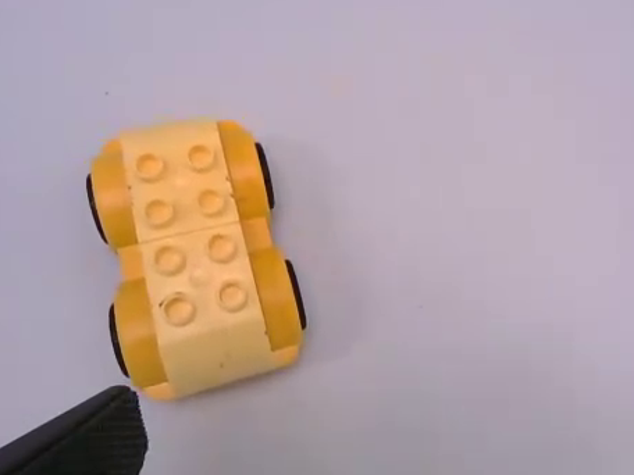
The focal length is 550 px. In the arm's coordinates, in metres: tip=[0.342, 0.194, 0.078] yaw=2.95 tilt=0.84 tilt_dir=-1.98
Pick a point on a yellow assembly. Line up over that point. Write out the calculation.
Yellow assembly: at (207, 313)
Spot straight below the gripper: (331, 419)
Offset right in the picture ≈ -0.044 m
Offset up in the picture ≈ 0.031 m
Picture right, in the arm's axes = (cos(yaw), sin(yaw)) = (cos(2.95), sin(2.95)) = (-0.982, 0.190)
Picture up, in the arm's axes = (-sin(yaw), cos(yaw)) = (-0.190, -0.982)
Move = offset right · picture right + offset up · picture up = -0.044 · (-0.982, 0.190) + 0.031 · (-0.190, -0.982) = (0.037, -0.039) m
Target = tip + move = (0.342, 0.194) + (0.037, -0.039) = (0.379, 0.155) m
Distance to move = √(0.037² + (-0.039)²) = 0.054 m
Lined up to begin with (within 0.02 m)? 0.054 ≥ 0.02, so no
